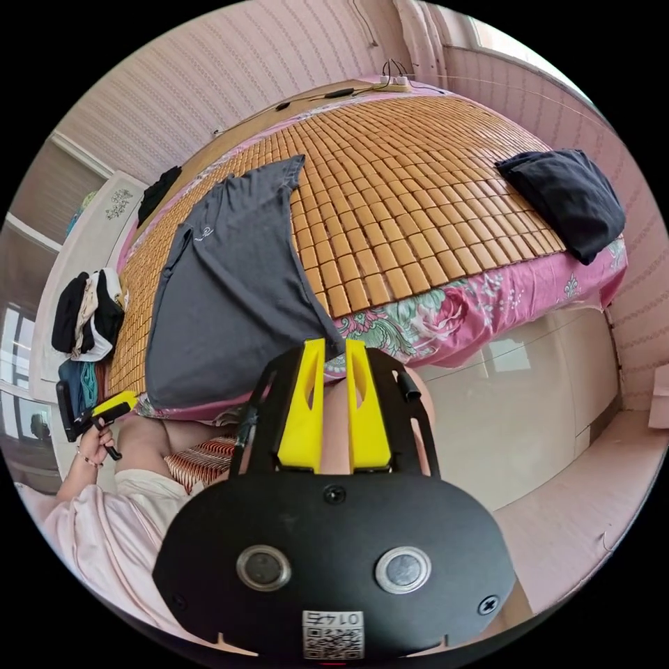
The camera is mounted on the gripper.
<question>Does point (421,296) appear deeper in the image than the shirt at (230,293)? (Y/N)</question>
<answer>N</answer>
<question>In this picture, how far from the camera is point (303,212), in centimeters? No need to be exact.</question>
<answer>roughly 29 centimeters</answer>
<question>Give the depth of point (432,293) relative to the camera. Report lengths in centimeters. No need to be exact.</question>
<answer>roughly 21 centimeters</answer>
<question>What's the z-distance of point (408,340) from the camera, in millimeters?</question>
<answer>roughly 223 millimeters</answer>
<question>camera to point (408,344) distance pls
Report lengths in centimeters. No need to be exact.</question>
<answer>roughly 22 centimeters</answer>
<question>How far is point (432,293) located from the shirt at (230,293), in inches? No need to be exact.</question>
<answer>roughly 12 inches</answer>
